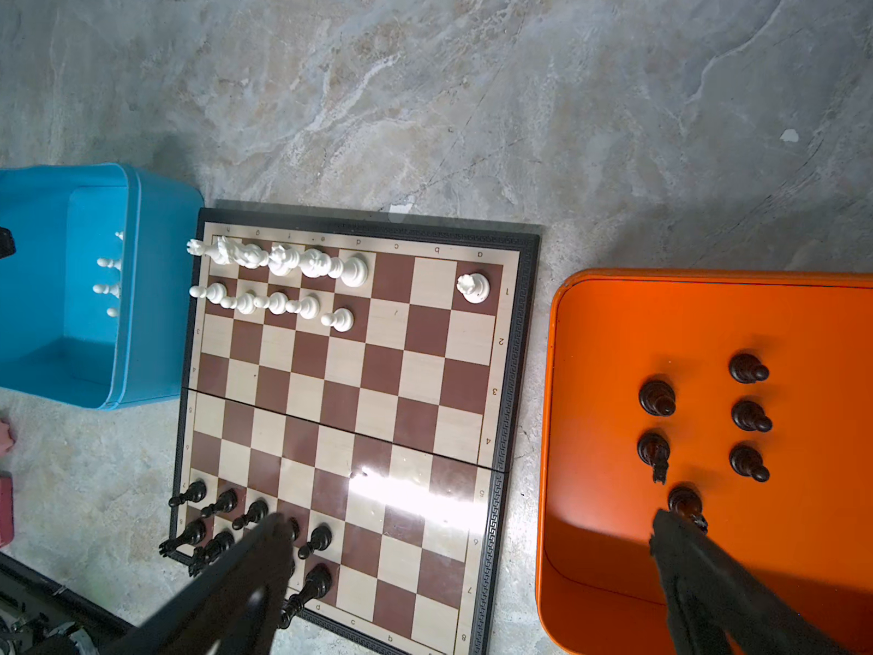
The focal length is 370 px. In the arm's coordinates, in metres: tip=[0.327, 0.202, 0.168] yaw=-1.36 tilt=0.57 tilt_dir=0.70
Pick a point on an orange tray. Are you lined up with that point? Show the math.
Orange tray: pixel (856, 533)
Going straight down, the gripper lands at: (536, 411)
Error right in the image ≈ 0.169 m
Error up in the image ≈ -0.053 m
Image right, in the arm's axes = (cos(yaw), sin(yaw)) = (cos(-1.36), sin(-1.36)) = (0.209, -0.978)
Image up, in the arm's axes = (-sin(yaw), cos(yaw)) = (0.978, 0.209)
Move = error right × image right + error up × image up = 0.169 × (0.209, -0.978) + (-0.053) × (0.978, 0.209) = (-0.017, -0.176) m
Target = tip + move = (0.327, 0.202) + (-0.017, -0.176) = (0.310, 0.026) m
Distance to move = √((-0.017)² + (-0.176)²) = 0.177 m
Lined up (within 0.02 m)? 0.177 ≥ 0.02, so no
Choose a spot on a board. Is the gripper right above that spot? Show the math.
Board: pixel (358, 426)
Going straight down, the gripper lands at: (536, 411)
Error right in the image ≈ -0.127 m
Error up in the image ≈ -0.014 m
Image right, in the arm's axes = (cos(yaw), sin(yaw)) = (cos(-1.36), sin(-1.36)) = (0.209, -0.978)
Image up, in the arm's axes = (-sin(yaw), cos(yaw)) = (0.978, 0.209)
Move = error right × image right + error up × image up = -0.127 × (0.209, -0.978) + (-0.014) × (0.978, 0.209) = (-0.040, 0.121) m
Target = tip + move = (0.327, 0.202) + (-0.040, 0.121) = (0.287, 0.323) m
Distance to move = √((-0.040)² + 0.121²) = 0.127 m
Lined up (within 0.02 m)? 0.127 ≥ 0.02, so no
